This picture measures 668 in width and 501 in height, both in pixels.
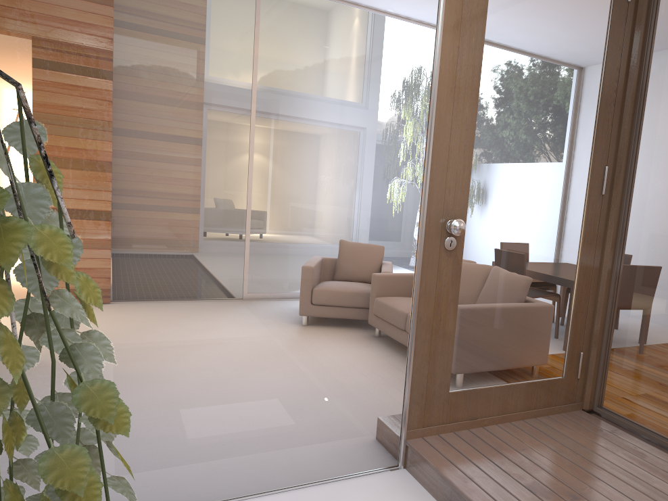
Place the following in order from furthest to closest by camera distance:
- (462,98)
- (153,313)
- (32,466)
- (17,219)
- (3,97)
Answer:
(462,98), (153,313), (3,97), (32,466), (17,219)

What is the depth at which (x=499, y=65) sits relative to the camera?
8.09 feet

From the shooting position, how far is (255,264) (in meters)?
2.25

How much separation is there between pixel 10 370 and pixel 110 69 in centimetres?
196

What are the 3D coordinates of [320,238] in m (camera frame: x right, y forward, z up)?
(-0.05, 2.31, 0.05)

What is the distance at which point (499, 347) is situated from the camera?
2651mm

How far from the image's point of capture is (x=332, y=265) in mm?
2337

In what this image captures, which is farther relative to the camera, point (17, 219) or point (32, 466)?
point (32, 466)

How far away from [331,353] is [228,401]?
1.35 feet

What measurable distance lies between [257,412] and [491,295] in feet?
3.68

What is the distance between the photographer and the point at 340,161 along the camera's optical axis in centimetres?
230

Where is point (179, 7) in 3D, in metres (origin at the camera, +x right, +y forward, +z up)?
(-0.48, 2.08, 0.77)

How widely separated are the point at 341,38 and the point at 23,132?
6.71ft

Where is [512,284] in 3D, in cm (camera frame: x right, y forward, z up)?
(84, 263, -16)

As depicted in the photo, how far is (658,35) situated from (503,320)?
1604 millimetres

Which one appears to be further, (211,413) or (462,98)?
(462,98)

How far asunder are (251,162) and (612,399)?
83.8 inches

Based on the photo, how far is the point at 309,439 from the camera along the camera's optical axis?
2396 millimetres

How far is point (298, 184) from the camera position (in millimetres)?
2260

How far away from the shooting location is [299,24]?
2.19 m

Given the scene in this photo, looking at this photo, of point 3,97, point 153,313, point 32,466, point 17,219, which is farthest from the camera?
point 153,313

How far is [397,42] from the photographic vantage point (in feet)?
7.58

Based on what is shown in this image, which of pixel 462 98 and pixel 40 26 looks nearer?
pixel 40 26
